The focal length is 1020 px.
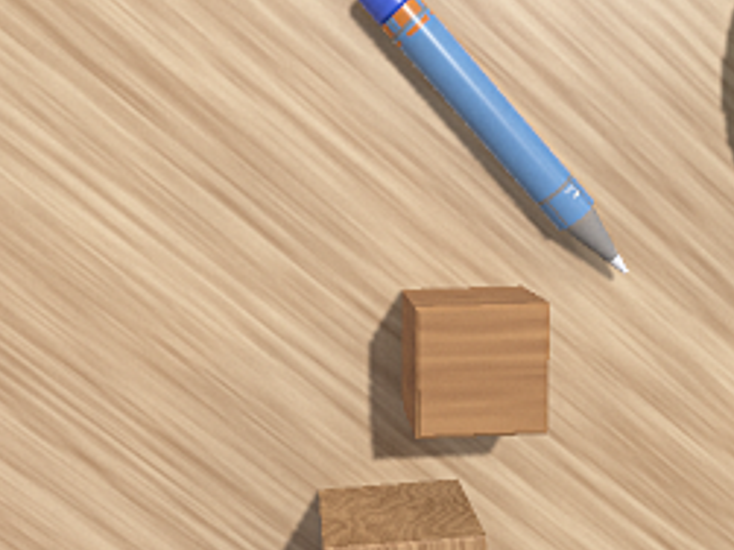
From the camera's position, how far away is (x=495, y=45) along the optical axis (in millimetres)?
254

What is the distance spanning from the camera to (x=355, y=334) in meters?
0.260

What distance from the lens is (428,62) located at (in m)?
0.243

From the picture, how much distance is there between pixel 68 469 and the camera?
0.849 feet

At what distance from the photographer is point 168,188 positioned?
0.252m

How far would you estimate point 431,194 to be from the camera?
0.257 m

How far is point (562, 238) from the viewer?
261mm
